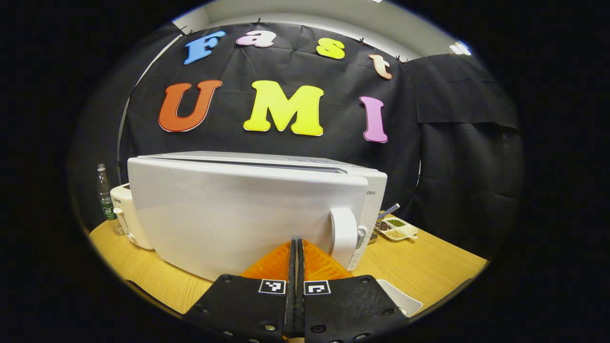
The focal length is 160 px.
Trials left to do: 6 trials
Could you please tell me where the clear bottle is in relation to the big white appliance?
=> To the left of it
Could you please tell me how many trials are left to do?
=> 6 trials
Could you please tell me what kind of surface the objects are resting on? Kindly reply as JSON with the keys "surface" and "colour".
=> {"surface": "table", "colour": "light wood"}
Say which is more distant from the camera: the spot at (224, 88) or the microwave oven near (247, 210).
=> spot at (224, 88)
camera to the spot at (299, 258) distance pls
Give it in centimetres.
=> 10.6
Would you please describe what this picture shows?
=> A fisheye view shows a black gripper with orange parts in front of a white microwave on a wooden table, with colourful letters spelling "Fast UMI" on a black curtain behind it.
